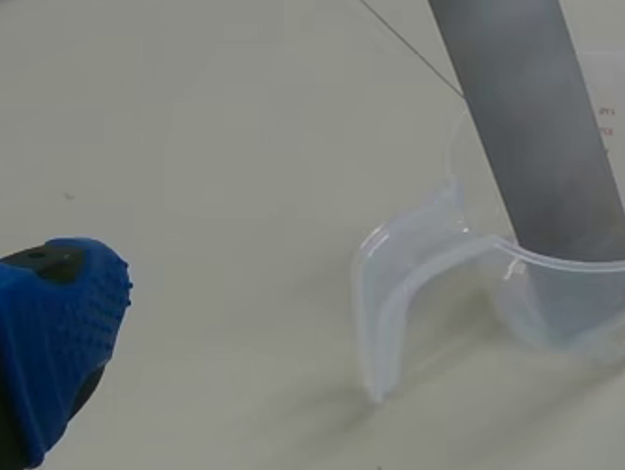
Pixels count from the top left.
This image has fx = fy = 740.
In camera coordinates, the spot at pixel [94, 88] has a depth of 43.5cm.
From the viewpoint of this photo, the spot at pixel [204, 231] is 35.5cm away.
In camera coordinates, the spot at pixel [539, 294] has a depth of 24.6cm.
